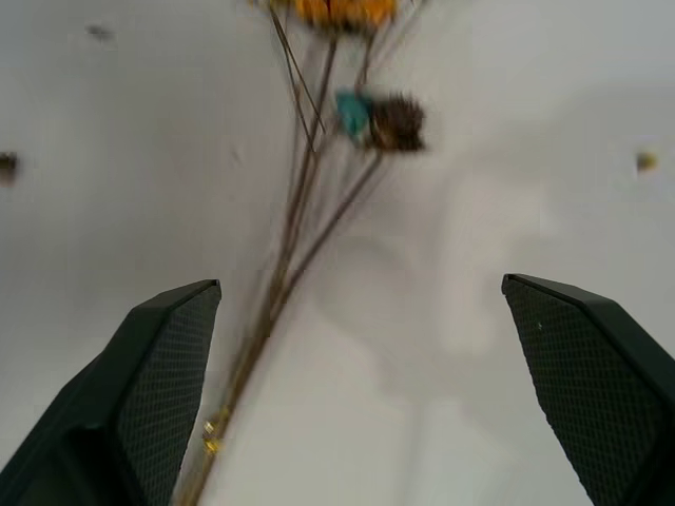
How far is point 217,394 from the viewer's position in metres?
0.168

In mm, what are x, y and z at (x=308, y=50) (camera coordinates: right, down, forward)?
(-11, -92, 188)

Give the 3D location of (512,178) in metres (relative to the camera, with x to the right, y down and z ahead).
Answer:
(0.081, -0.033, 0.186)

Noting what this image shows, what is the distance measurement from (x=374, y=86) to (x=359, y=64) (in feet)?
0.041

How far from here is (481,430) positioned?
168 mm

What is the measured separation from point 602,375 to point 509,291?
0.113ft

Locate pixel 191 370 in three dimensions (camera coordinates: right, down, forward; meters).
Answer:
(-0.029, 0.024, 0.084)

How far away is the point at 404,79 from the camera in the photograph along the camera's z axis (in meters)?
0.187

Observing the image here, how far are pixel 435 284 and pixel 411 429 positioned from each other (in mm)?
61

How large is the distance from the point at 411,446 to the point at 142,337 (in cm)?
13.6

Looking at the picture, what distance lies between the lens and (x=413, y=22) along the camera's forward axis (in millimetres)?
190

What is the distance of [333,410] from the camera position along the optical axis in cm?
17.0

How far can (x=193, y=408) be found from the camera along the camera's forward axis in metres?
0.086

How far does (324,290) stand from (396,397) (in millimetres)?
54

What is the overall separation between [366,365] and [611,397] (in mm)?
114

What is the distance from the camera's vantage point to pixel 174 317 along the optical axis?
0.254ft

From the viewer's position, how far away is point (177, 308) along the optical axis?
79 mm

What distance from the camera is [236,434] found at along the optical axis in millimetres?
166
